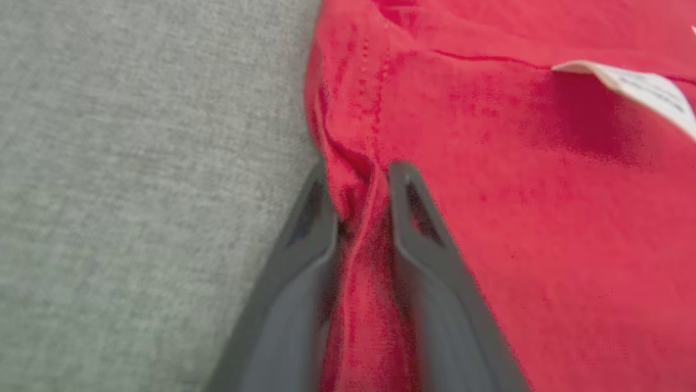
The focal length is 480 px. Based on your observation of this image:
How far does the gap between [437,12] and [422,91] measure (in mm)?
32

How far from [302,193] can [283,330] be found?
30 mm

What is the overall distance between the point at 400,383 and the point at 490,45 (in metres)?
0.092

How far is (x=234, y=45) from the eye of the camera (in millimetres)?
115

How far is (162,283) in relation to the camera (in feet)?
0.280

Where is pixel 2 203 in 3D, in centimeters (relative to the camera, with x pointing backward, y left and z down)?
(-8.5, 5.9, 0.1)

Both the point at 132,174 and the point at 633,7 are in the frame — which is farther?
the point at 633,7

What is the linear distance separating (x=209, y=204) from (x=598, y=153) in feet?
0.316

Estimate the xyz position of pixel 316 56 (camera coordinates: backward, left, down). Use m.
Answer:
(-0.114, 0.008, -0.034)

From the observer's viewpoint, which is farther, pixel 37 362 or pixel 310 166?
pixel 310 166

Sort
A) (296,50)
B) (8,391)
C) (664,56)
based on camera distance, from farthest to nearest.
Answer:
(664,56) → (296,50) → (8,391)

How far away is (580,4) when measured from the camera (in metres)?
0.158

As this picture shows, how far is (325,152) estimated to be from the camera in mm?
102

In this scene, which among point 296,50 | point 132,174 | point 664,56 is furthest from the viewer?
point 664,56

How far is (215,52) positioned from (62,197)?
4.7 cm

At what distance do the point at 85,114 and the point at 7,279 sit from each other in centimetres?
3.4

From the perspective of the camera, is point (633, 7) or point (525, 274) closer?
point (525, 274)

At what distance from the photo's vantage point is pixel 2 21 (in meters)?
0.102

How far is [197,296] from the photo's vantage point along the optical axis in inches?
3.38

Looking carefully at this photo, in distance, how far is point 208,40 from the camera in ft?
0.374

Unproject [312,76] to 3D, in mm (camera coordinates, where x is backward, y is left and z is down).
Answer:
(-113, 8, -28)

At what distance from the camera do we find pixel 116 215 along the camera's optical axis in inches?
3.49

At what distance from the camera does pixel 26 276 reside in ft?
0.263
